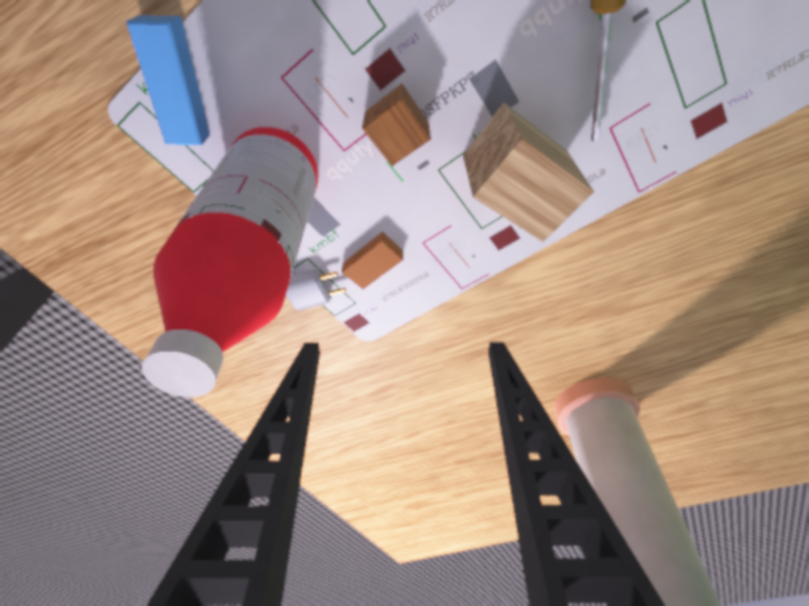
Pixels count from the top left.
1. Determine the left-right offset of the bottle @ [229, 258] from the fingertips. Use cm. Answer in JSON. Count right as positive.
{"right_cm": -8.3}
2. How far sideways must you move the gripper to be aligned with the spot at pixel [405, 379]? Use cm. Answer in JSON. Count right as positive.
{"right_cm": 0.2}
3. Give the depth of the block @ [169, 78] relative to the camera. Use cm. Answer in JSON.
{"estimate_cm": 29.0}
4. Relative to the hand, does the block @ [373, 261] fall on the left or right? Answer in JSON.
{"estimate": "left"}
5. L/R offset to the screwdriver @ [602, 57] from the tips? Use cm. Answer in JSON. Count right as positive.
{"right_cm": 12.4}
6. Distance between end-effector fingertips and the spot at pixel [190, 16]? Use cm. Answer in JSON.
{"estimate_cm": 28.1}
7. Align with the block @ [169, 78]: left or right? Answer in JSON.
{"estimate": "left"}
